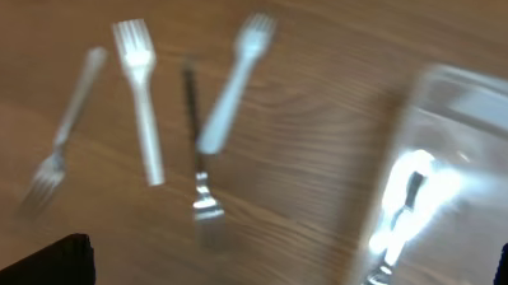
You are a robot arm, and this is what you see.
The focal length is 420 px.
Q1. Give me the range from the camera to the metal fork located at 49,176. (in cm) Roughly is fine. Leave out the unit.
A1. 41

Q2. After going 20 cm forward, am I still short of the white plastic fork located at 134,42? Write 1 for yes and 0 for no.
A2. 1

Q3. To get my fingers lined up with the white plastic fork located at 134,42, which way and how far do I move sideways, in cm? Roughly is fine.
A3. 17 left

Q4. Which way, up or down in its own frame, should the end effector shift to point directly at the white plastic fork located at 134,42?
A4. down

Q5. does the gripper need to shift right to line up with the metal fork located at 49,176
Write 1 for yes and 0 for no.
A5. 0

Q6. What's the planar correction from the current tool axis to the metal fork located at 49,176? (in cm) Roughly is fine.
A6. 25 left / 17 down

